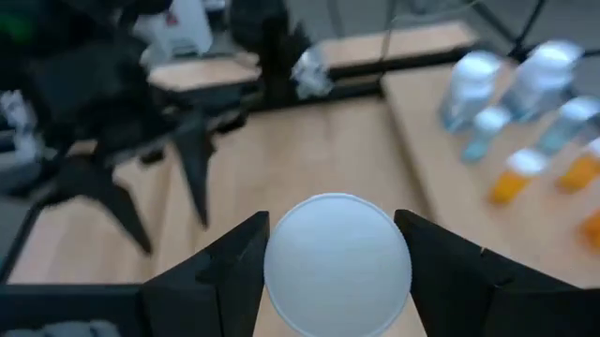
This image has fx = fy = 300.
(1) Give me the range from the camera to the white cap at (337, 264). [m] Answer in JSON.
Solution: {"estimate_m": 0.093}
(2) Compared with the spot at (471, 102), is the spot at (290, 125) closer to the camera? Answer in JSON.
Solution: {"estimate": false}
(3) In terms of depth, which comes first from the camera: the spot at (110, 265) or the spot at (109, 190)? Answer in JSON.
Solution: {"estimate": "spot at (109, 190)"}
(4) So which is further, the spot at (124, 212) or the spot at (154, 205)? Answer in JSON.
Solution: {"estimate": "spot at (154, 205)"}
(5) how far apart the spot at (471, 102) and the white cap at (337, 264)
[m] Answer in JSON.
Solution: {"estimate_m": 0.323}
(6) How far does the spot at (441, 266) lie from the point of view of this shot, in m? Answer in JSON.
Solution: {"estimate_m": 0.074}
